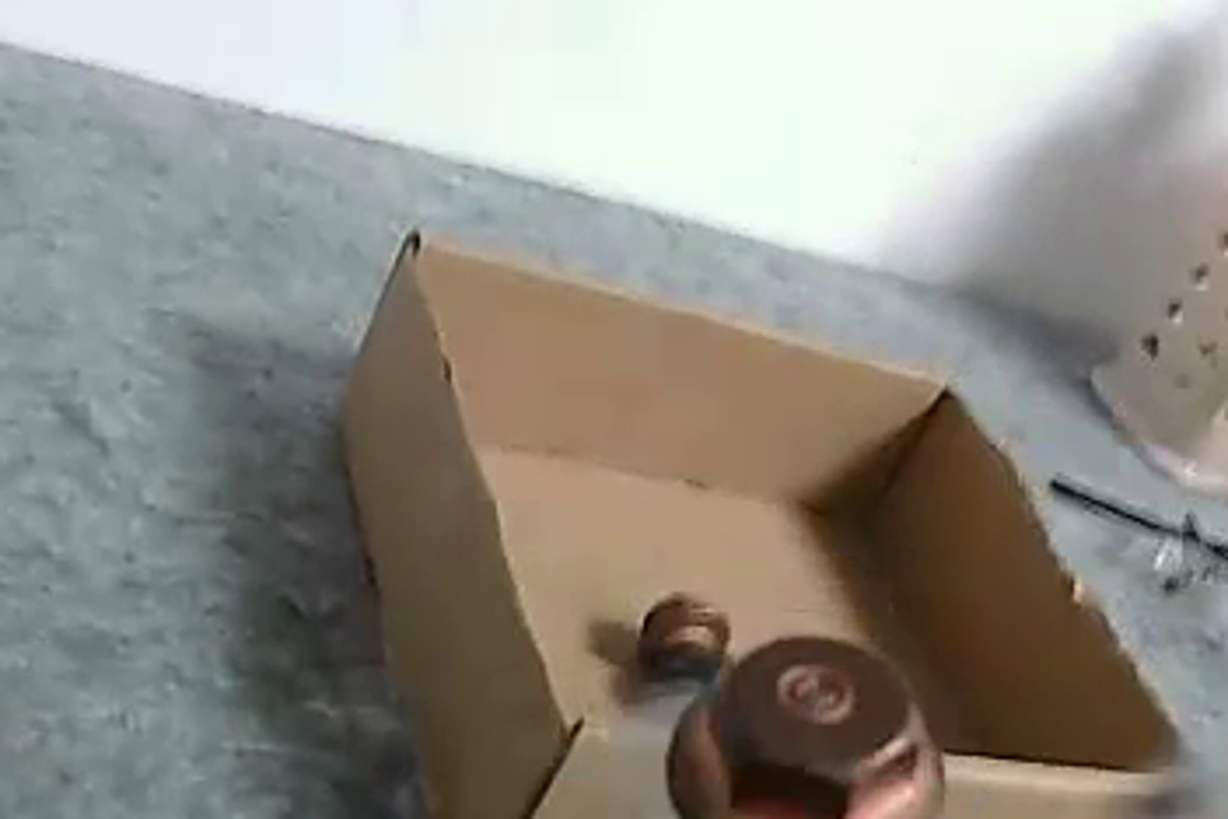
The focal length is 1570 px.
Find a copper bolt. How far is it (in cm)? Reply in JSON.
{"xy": [806, 761], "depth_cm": 11.4}
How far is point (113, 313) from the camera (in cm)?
33.1
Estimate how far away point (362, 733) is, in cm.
27.6
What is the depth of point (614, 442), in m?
0.384
